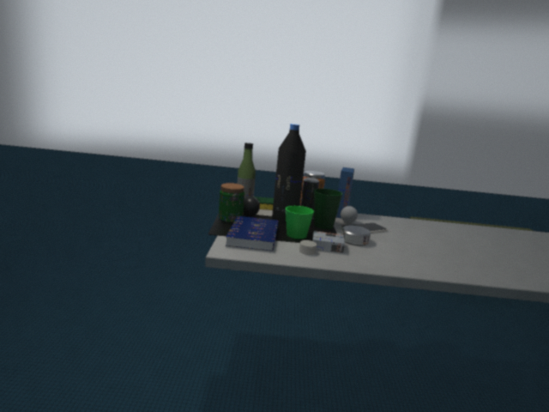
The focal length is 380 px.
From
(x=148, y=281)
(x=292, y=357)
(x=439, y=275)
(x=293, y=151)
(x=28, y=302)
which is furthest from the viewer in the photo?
(x=148, y=281)

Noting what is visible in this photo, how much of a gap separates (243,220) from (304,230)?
7.42 inches

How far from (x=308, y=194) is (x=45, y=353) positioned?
1.257 meters

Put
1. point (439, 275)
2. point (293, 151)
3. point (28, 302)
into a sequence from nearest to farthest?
point (439, 275)
point (293, 151)
point (28, 302)

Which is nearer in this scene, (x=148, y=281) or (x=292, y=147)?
(x=292, y=147)

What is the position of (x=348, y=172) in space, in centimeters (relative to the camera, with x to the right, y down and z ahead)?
(25.2, -11.5, 128.7)

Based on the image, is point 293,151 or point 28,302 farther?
point 28,302

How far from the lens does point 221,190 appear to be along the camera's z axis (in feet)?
3.826

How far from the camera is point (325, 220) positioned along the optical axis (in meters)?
1.187

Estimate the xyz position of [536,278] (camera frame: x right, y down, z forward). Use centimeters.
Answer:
(67.9, 18.8, 98.2)

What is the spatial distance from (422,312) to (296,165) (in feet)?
4.703

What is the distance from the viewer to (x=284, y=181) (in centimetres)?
117.8

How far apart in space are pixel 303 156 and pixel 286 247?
1.007 feet

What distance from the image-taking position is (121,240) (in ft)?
8.881

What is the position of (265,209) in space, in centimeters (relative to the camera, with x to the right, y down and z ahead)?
(-3.2, 1.4, 135.0)

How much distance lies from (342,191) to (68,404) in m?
1.200

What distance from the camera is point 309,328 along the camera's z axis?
1.881 meters

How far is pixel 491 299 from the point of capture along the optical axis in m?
2.354

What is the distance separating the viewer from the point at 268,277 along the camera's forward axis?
2.367 metres

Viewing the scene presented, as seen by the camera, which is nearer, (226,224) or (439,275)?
(439,275)

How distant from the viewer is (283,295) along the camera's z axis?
2168 millimetres

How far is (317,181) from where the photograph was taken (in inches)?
49.35

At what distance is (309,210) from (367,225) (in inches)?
9.92
